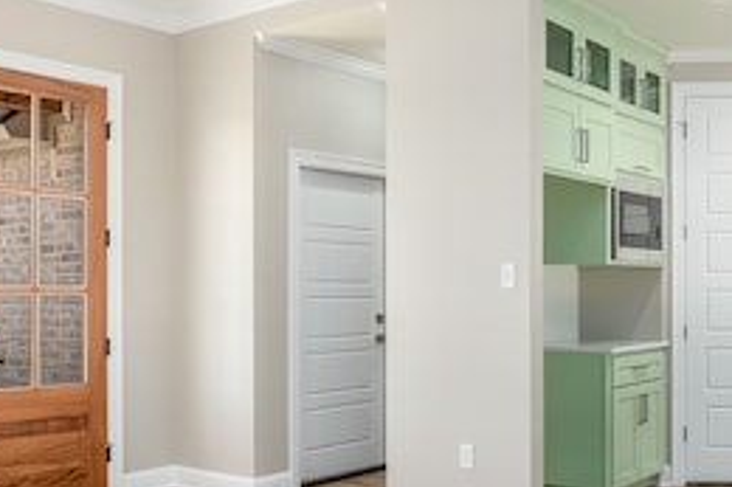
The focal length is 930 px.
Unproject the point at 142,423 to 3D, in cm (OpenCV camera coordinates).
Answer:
(-133, 109, 563)

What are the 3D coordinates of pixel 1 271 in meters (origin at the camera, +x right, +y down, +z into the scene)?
(-1.93, 0.16, 5.06)

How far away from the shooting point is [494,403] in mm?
4352

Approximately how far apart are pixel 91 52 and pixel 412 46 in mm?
1979

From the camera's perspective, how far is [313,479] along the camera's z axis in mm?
5818

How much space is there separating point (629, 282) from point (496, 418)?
2.05m

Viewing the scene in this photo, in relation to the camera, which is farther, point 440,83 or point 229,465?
point 229,465

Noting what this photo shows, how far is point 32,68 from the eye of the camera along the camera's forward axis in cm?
522

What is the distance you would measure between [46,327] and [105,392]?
529 millimetres

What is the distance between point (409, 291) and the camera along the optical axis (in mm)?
4692

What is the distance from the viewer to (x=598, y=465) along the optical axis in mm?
5103

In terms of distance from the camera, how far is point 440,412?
454 cm

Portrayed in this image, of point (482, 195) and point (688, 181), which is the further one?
point (688, 181)

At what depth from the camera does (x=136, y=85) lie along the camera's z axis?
572 cm

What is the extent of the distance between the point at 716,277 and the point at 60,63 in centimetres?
414

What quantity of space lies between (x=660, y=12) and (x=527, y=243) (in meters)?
1.71

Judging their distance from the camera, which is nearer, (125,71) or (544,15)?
(544,15)

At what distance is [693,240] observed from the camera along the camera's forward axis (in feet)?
19.2

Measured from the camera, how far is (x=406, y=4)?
4.76 meters

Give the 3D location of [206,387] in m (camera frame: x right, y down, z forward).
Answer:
(-0.95, 0.87, 5.67)

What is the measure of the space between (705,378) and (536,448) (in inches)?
79.6
